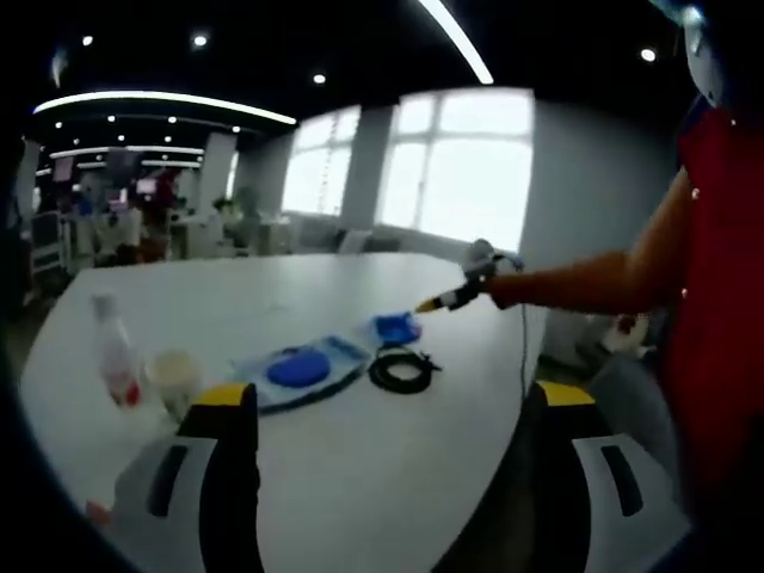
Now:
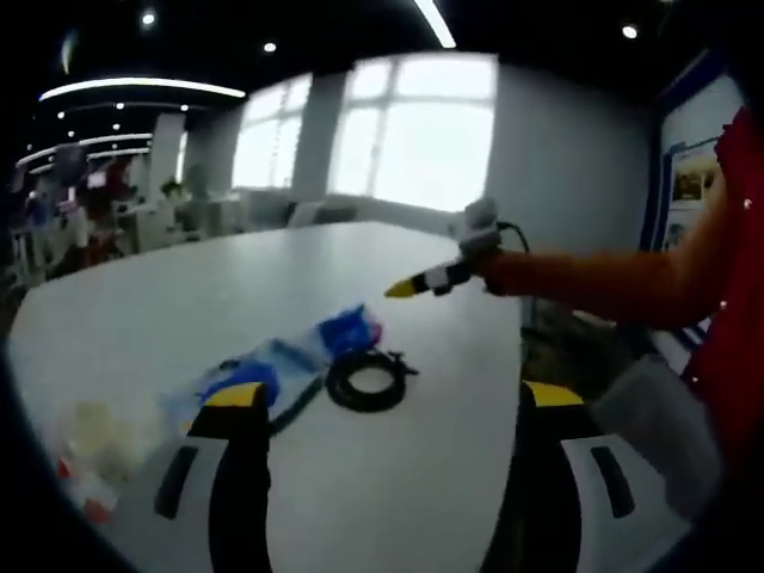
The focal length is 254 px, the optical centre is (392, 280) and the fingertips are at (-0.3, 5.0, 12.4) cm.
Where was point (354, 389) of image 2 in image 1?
[389, 375]
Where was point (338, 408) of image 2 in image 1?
[376, 388]
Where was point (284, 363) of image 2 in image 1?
[335, 352]
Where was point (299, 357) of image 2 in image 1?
[348, 348]
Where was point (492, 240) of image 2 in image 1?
[488, 268]
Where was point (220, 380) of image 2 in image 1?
[277, 361]
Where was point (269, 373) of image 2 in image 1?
[322, 358]
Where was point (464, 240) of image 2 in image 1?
[468, 269]
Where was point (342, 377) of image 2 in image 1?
[380, 366]
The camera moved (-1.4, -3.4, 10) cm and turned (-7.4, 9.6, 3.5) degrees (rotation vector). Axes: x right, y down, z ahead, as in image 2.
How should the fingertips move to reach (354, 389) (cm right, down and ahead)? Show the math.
Match in image 1: (389, 375)
Lens distortion: small
Corrected for the turn = (389, 375) rotated by (7.4, -9.6, -3.5) degrees = (352, 341)
Shift in y = 341 - 389 = -48 px
Pixels from centre = 341 - 280 = 61 px
Depth = (focal length × move down - pixels from centre × move ahead) / shift = (254 × (-3.4) - 61 × 10) / (-48) = (-863.6 - 610) / (-48) = -1473.6 / (-48) = 30.7 cm
Right of the camera ≈ -4.9 cm
Down from the camera ≈ 14.1 cm
From the fingertips = (right, down, depth) - fingertips = (-4.9, 14.1, 30.7) - (-0.3, 5.0, 12.4) = (-4.6, 9.1, 18.3) cm
Between the fingers? no
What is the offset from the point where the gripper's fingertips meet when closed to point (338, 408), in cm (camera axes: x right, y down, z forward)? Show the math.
Match in image 1: (376, 388)
Lens distortion: too large to triangulate
Depth ≈ 27.5 cm
Right of the camera ≈ -6.5 cm
Down from the camera ≈ 15.5 cm
From the fingertips = (right, down, depth) - fingertips = (-6.5, 15.5, 27.5) - (-0.3, 5.0, 12.4) = (-6.2, 10.5, 15.1) cm
Between the fingers? no
